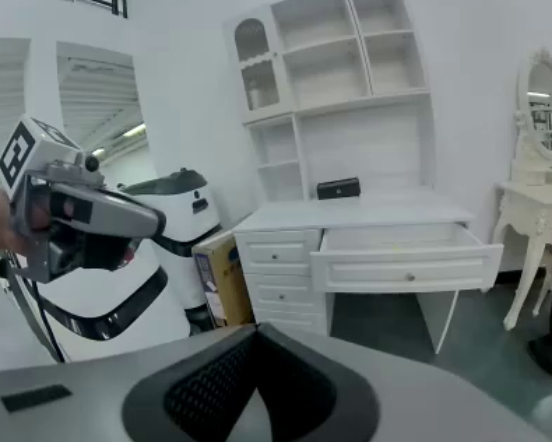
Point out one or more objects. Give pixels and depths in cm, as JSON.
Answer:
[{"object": "open drawer", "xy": [404, 259], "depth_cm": 56.3}]

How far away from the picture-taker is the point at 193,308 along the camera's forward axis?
1.229 meters

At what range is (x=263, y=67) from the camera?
1.017 m

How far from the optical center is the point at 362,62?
0.860 metres

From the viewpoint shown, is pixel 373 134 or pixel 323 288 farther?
pixel 373 134

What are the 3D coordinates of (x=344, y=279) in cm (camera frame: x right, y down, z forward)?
(21.8, 18.2, 64.3)

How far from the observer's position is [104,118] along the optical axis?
10.268ft

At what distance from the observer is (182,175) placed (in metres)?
1.202

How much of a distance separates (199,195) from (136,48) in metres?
1.699

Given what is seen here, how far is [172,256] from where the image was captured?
3.741 ft

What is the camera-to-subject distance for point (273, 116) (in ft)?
3.499

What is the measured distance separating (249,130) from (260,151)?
16.5 cm

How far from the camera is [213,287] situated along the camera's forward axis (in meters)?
1.065

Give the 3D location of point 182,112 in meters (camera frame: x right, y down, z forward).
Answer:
(-0.752, -0.894, 1.523)

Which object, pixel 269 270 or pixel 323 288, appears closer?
pixel 323 288

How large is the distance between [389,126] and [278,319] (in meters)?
1.263

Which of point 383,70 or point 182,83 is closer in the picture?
point 383,70

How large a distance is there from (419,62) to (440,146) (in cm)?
42.4
